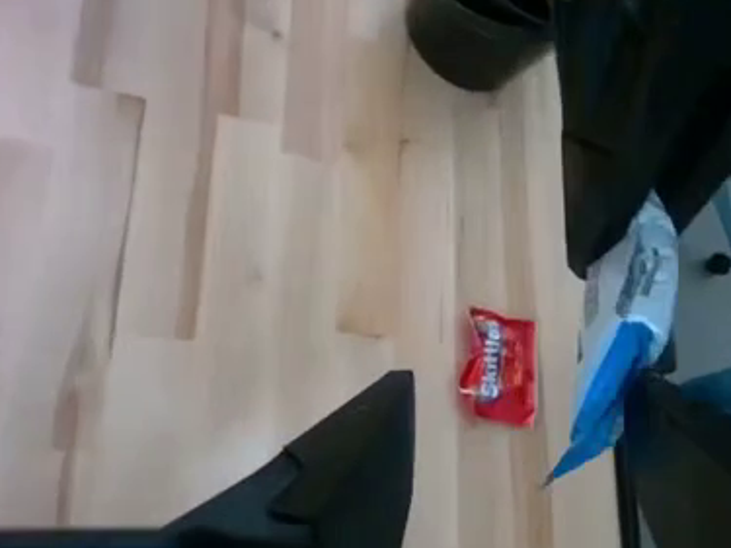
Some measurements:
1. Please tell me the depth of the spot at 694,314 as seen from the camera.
1.639m
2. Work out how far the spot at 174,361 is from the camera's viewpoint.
0.392m
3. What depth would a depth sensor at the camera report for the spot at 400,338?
0.444m
